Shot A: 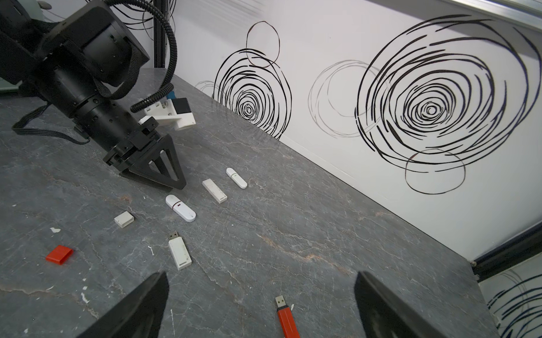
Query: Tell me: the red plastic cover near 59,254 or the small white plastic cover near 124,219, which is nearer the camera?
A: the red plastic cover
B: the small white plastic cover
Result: A
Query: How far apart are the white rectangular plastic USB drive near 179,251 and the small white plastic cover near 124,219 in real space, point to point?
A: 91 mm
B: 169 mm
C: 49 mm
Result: A
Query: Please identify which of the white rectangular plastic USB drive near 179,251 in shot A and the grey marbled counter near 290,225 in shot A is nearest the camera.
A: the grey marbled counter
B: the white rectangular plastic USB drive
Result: B
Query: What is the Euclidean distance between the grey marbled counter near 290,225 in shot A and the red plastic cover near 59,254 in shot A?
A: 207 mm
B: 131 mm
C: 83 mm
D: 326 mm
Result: D
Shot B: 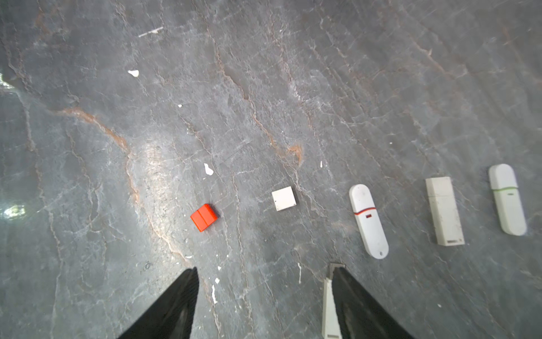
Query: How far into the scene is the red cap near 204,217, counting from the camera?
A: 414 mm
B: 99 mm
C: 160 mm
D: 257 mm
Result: C
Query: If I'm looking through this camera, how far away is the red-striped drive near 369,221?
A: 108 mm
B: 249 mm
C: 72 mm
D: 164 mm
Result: D
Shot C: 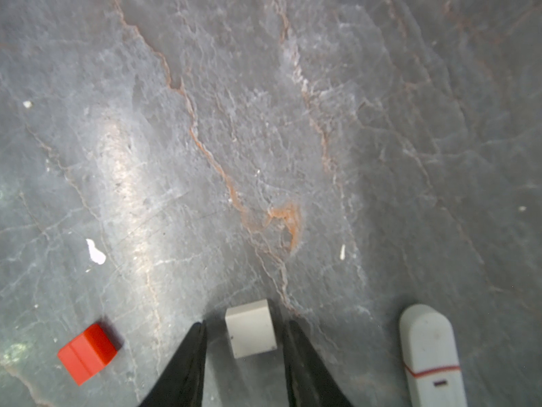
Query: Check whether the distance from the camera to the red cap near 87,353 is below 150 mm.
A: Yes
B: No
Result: A
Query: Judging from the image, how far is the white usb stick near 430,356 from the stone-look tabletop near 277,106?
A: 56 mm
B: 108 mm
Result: B
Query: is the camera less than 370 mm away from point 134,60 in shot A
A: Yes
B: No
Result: A
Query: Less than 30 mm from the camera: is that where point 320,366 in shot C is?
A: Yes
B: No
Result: B
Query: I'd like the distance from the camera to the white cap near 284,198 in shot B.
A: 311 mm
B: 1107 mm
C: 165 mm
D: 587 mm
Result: C
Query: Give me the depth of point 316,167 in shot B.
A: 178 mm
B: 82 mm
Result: A
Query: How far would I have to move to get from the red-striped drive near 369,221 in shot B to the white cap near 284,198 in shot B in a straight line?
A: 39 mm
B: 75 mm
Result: B
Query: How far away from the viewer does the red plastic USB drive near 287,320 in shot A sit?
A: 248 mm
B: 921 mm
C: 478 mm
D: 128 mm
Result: A
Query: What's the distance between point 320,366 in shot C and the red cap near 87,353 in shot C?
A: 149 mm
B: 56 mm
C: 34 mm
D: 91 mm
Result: D
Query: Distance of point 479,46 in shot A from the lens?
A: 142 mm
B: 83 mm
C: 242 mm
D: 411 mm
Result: D
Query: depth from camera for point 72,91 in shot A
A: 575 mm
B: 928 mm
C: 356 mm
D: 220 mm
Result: D
